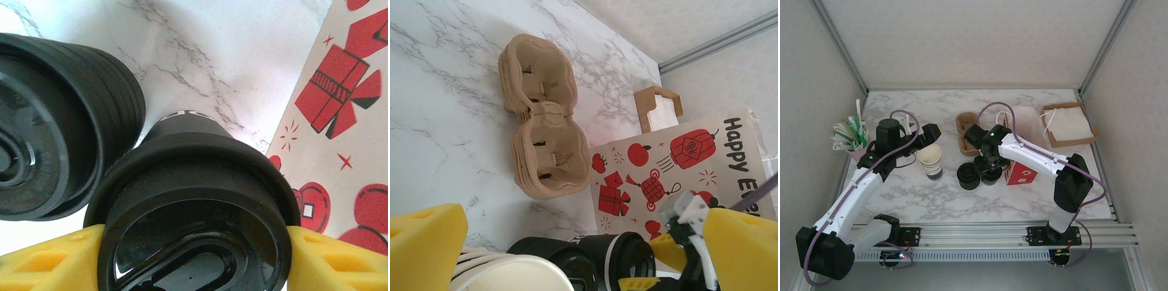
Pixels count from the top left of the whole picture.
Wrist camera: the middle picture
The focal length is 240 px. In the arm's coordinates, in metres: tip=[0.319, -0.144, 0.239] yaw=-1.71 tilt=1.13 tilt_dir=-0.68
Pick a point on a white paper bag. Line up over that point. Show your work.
White paper bag: pixel (675, 164)
Where the gripper would land: (421, 225)
Gap right in the picture ≈ 0.252 m
Gap up in the picture ≈ 0.092 m
Picture right, in the arm's axes = (cos(yaw), sin(yaw)) = (cos(-1.71), sin(-1.71)) = (-0.139, -0.990)
Picture up, in the arm's axes = (-sin(yaw), cos(yaw)) = (0.990, -0.139)
Move = gap right * picture right + gap up * picture up = 0.252 * (-0.139, -0.990) + 0.092 * (0.990, -0.139) = (0.056, -0.262) m
Goal = tip + move = (0.319, -0.144) + (0.056, -0.262) = (0.375, -0.406) m
Length of the move = sqrt(0.056^2 + (-0.262)^2) = 0.268 m
Lined up already (within 0.02 m)? 0.268 >= 0.02, so no
